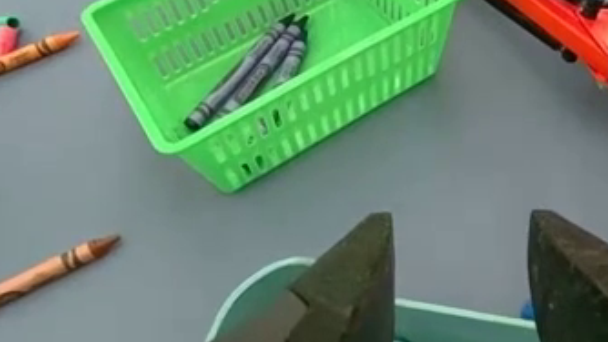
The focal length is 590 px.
how far apart point (31,250) and point (496,2)
[A] 258mm
[B] 117mm
A

Is point (290,117) farther from the camera than point (146,37), or is it the other way around?
[A] point (146,37)
[B] point (290,117)
A

Given point (488,335) and point (31,250), return the one closer to the camera.
[A] point (31,250)
[B] point (488,335)
B

Which sits further from the lens, point (102,246) or point (343,44)?
[A] point (102,246)
[B] point (343,44)
B

Compute the depth of point (496,2) in camera coordinates.
[A] 504mm
[B] 181mm
[C] 842mm
[D] 302mm
D

